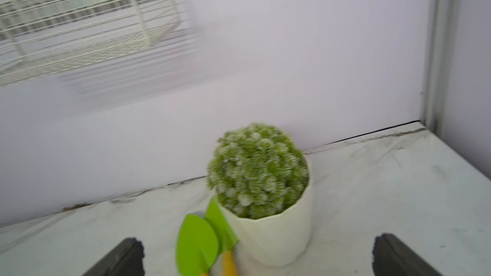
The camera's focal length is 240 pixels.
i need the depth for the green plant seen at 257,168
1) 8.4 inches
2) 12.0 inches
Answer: 2) 12.0 inches
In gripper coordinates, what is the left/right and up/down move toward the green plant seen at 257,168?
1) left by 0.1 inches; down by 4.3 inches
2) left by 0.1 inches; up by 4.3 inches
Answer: 1) left by 0.1 inches; down by 4.3 inches
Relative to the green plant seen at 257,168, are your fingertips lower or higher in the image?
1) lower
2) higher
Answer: 1) lower
